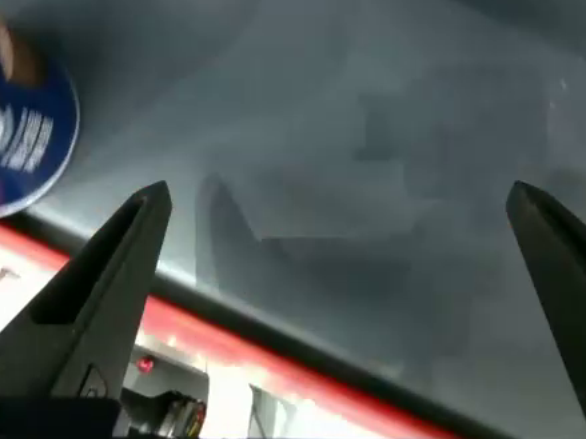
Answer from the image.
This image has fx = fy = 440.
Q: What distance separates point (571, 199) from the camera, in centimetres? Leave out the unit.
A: 15.5
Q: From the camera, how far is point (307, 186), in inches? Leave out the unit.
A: 6.1
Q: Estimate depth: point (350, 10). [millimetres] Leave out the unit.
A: 162
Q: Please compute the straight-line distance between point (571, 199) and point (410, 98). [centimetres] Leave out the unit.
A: 6.9
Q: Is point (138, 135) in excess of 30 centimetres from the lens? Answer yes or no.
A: no
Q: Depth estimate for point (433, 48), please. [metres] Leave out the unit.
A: 0.160
